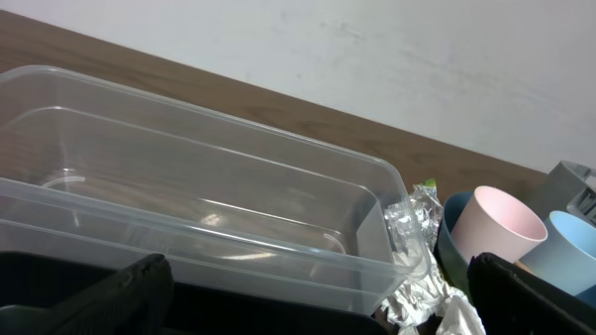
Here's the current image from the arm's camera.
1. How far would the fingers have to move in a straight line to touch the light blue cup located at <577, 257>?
0.338 m away.
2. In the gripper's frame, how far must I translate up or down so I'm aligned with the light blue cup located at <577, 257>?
You'd move 0.152 m down.
